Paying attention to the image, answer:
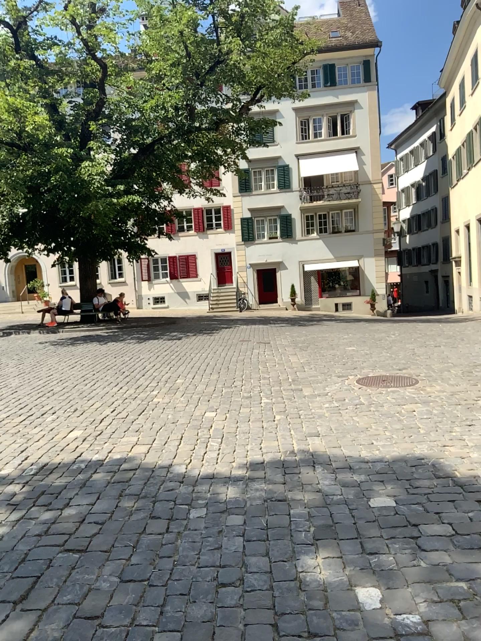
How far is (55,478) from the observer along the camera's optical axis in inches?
165

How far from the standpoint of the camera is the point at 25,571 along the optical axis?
2850 mm

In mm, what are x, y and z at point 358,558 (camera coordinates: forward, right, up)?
(2816, 613, -1259)

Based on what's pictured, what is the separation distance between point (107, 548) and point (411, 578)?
1.64 m

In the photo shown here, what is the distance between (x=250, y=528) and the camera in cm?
319

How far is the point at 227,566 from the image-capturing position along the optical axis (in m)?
2.79

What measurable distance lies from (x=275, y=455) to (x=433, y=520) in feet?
4.95

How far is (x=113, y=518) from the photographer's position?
3.42 m

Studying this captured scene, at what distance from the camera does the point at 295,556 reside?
2865mm

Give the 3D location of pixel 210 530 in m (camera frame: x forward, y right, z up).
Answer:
(3.18, -0.18, -1.26)

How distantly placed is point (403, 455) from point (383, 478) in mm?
462

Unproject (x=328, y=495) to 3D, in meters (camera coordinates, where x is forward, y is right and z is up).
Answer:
(3.59, 0.58, -1.19)

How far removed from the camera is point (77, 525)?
11.0 ft

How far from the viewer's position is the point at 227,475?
159 inches

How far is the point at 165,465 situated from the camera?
432 centimetres
